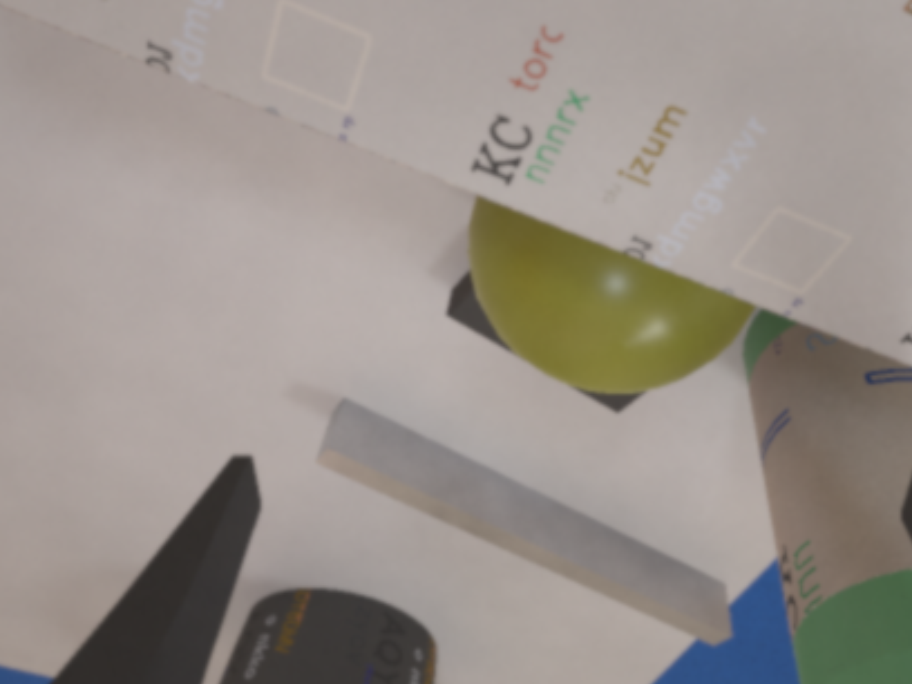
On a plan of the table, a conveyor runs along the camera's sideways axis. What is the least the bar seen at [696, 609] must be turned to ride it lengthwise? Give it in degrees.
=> Roughly 31 deg
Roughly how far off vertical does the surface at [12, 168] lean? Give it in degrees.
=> Roughly 90 deg
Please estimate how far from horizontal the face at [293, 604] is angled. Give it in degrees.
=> Roughly 85 deg
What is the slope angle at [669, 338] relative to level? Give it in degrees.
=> Roughly 20 deg
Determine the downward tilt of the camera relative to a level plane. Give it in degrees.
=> Roughly 45 deg
